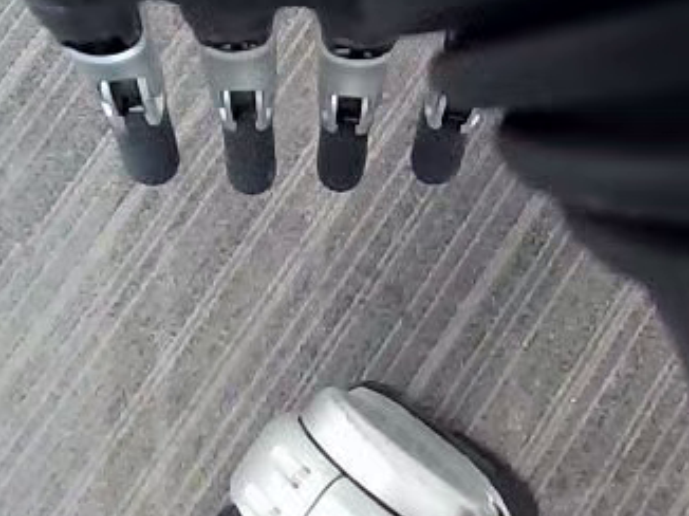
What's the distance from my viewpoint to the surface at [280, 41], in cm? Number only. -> 50.2
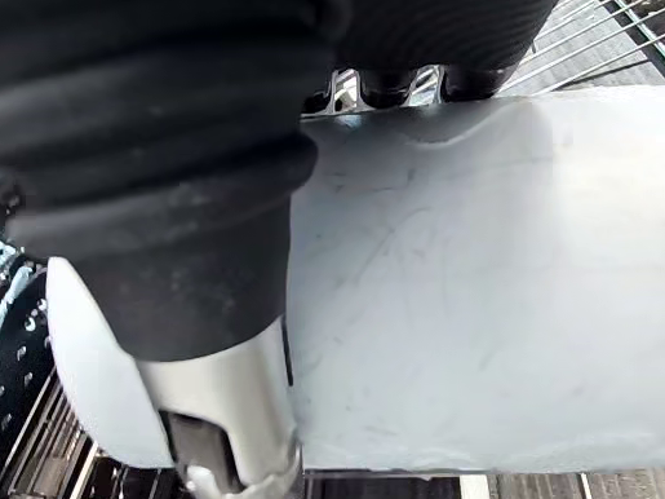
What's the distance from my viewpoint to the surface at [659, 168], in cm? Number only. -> 7.3
